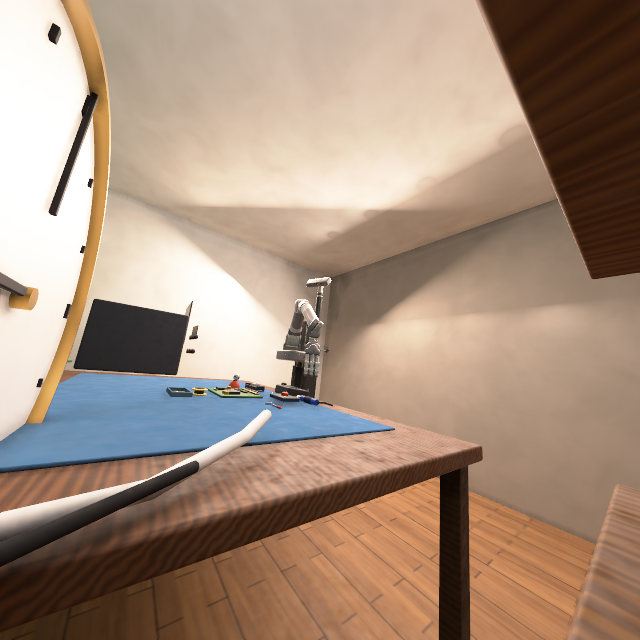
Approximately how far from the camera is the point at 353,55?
4.208 ft

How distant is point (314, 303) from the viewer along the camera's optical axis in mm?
4120

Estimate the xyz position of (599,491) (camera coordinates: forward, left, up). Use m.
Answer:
(1.594, -1.835, -1.126)

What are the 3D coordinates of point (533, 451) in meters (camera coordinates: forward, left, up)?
(1.877, -1.651, -1.017)

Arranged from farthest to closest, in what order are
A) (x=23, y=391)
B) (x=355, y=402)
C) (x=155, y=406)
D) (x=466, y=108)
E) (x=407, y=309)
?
(x=355, y=402) > (x=407, y=309) > (x=466, y=108) > (x=155, y=406) > (x=23, y=391)

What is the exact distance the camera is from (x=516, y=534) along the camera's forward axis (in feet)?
5.179

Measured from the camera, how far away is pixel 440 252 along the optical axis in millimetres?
2825

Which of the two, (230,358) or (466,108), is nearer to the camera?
(466,108)

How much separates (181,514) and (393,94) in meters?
2.035

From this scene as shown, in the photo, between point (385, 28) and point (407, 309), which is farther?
point (407, 309)

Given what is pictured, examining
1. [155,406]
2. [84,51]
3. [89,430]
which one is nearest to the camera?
[84,51]

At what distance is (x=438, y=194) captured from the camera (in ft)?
7.134

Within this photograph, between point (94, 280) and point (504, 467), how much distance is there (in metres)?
4.128

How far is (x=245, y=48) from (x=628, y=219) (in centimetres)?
185.8

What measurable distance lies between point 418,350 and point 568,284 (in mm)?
1361

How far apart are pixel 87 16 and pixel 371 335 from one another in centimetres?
331.4

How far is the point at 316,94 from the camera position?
1484mm

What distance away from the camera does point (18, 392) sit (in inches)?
16.45

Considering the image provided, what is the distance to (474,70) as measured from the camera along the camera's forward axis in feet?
4.235

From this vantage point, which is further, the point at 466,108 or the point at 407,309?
the point at 407,309

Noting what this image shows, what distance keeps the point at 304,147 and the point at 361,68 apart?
626 millimetres

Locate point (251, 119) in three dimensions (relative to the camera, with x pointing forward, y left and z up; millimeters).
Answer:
(1681, 474, 1388)

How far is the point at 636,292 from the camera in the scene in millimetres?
1640
